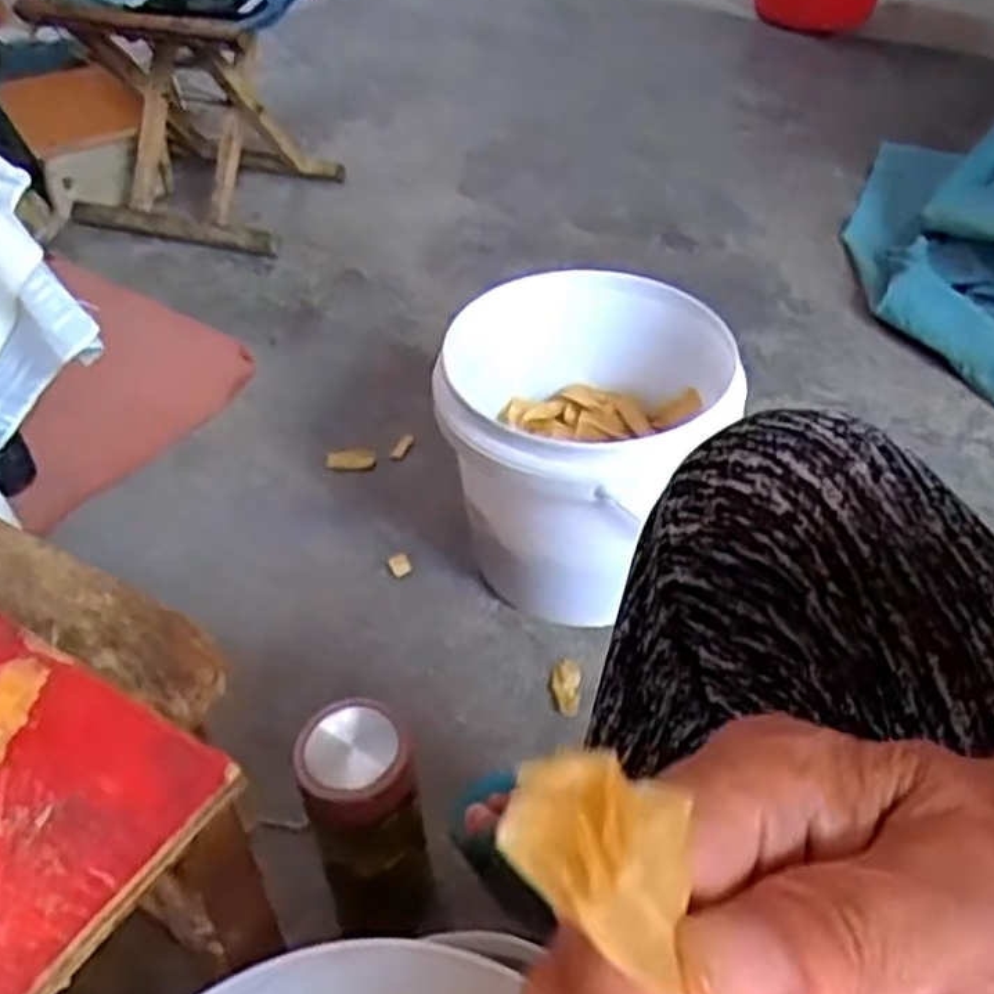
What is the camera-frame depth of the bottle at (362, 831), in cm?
64.0
